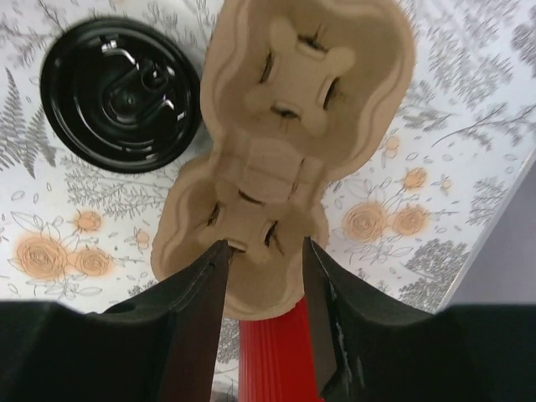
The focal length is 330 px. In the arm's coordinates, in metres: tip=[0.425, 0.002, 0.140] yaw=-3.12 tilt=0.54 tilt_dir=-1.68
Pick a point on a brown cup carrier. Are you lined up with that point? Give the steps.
Brown cup carrier: at (306, 79)
Spot straight below the gripper: (259, 206)
Error right in the picture ≈ 0.032 m
Error up in the picture ≈ 0.073 m
Picture right, in the arm's axes = (cos(yaw), sin(yaw)) = (cos(-3.12), sin(-3.12)) = (-1.000, -0.022)
Picture up, in the arm's axes = (-sin(yaw), cos(yaw)) = (0.022, -1.000)
Move = error right × picture right + error up × picture up = 0.032 × (-1.000, -0.022) + 0.073 × (0.022, -1.000) = (-0.030, -0.074) m
Target = tip + move = (0.425, 0.002) + (-0.030, -0.074) = (0.395, -0.072) m
Length of the move = √((-0.030)² + (-0.074)²) = 0.080 m
Lined up (within 0.02 m)? 0.080 ≥ 0.02, so no
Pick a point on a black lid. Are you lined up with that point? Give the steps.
Black lid: at (120, 87)
Spot straight below the gripper: (259, 206)
Error right in the picture ≈ -0.085 m
Error up in the picture ≈ 0.070 m
Picture right, in the arm's axes = (cos(yaw), sin(yaw)) = (cos(-3.12), sin(-3.12)) = (-1.000, -0.022)
Picture up, in the arm's axes = (-sin(yaw), cos(yaw)) = (0.022, -1.000)
Move = error right × picture right + error up × picture up = -0.085 × (-1.000, -0.022) + 0.070 × (0.022, -1.000) = (0.087, -0.068) m
Target = tip + move = (0.425, 0.002) + (0.087, -0.068) = (0.512, -0.066) m
Length of the move = √(0.087² + (-0.068)²) = 0.110 m
Lined up (within 0.02 m)? 0.110 ≥ 0.02, so no
